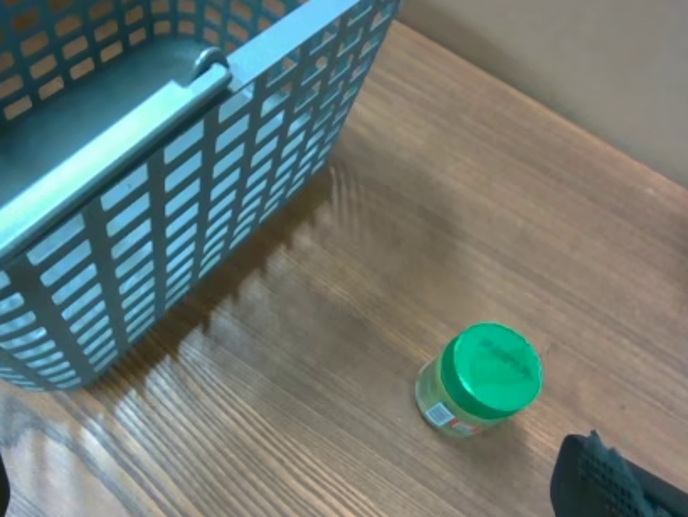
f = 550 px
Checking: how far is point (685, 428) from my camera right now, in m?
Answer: 0.50 m.
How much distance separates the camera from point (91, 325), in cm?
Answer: 30 cm.
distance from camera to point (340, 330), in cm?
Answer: 47 cm.
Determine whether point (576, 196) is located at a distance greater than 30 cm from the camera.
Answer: Yes.
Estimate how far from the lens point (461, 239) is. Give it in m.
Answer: 0.55 m.
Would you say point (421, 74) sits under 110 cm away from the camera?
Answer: Yes.
